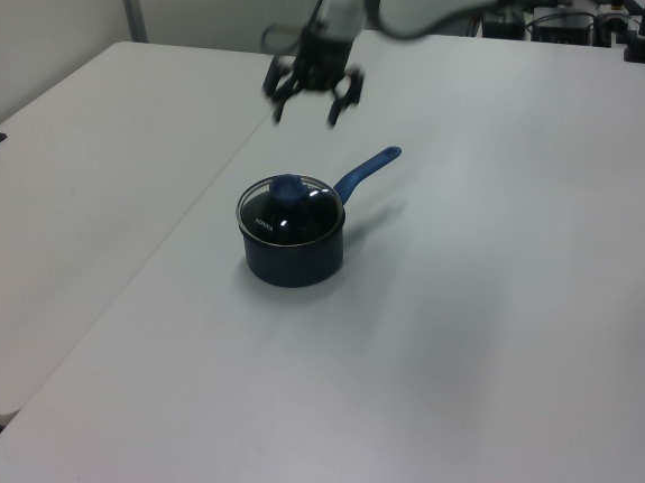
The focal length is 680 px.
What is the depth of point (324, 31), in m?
0.928
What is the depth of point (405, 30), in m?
0.815
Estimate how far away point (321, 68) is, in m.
0.969
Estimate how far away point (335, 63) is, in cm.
96.7
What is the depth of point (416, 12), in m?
0.796
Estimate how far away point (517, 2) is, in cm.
79.0
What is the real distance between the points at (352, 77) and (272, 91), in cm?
12.6
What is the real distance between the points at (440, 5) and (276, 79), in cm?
28.2
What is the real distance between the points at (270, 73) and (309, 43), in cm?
7.8
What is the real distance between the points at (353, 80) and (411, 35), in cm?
21.5
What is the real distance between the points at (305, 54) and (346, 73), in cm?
8.2
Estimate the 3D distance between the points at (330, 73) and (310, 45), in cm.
6.6
